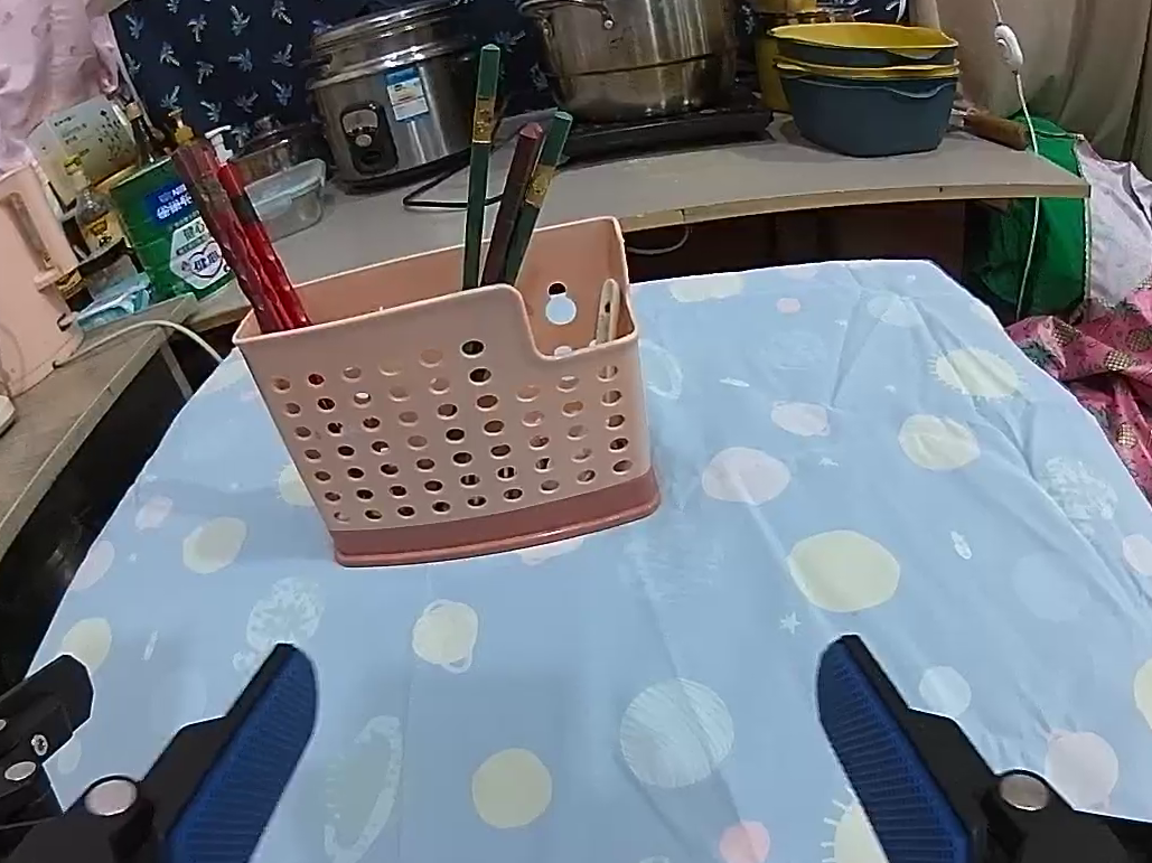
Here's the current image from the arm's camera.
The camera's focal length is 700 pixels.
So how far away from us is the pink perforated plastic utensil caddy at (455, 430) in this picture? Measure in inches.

12.8 inches.

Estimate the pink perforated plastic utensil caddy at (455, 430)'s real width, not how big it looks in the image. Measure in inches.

6.9 inches.

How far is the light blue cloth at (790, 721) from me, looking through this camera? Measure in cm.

25.6 centimeters.

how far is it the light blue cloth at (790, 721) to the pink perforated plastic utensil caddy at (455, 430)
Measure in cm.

19.9 centimeters.

